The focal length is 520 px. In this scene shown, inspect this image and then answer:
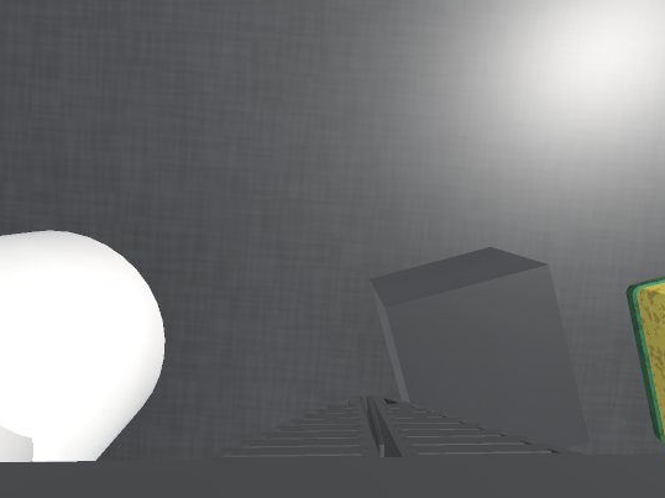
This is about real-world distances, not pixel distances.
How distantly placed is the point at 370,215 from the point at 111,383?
104 millimetres

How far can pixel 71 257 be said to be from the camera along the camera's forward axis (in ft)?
0.53

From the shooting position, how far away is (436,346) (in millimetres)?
147

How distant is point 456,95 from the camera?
0.19 m

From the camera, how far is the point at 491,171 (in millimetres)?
192

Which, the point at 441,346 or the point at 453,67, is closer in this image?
the point at 441,346

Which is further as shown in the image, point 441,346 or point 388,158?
point 388,158

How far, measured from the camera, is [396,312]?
0.15m

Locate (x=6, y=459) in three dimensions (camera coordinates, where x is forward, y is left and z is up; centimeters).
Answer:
(18.0, 11.5, -7.4)

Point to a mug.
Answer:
(50,340)

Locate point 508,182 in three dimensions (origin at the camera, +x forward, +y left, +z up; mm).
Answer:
(193, -65, 25)

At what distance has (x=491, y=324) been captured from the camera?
0.480 feet

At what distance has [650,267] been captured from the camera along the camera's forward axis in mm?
197

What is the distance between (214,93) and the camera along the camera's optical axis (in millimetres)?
188

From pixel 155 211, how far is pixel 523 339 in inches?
5.28

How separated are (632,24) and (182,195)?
17.4cm

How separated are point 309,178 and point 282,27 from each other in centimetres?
5.5
